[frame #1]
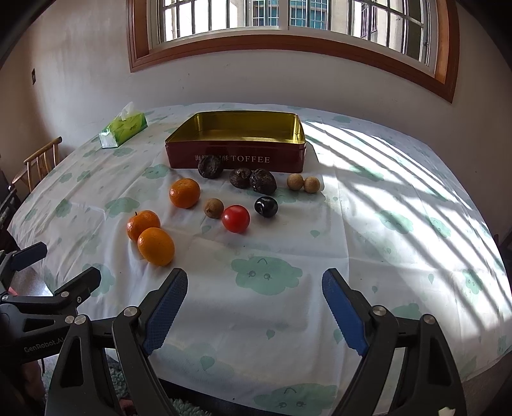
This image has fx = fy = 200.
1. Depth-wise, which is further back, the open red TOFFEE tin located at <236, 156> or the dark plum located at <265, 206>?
the open red TOFFEE tin
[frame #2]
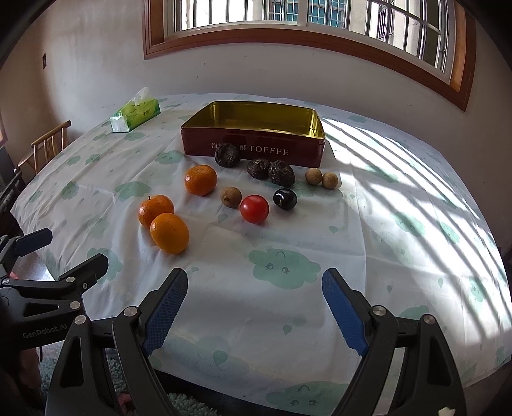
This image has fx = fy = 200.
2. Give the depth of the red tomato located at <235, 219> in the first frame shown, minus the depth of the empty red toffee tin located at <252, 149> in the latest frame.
-8 cm
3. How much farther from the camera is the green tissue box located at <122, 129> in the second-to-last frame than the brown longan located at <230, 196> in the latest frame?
19 cm
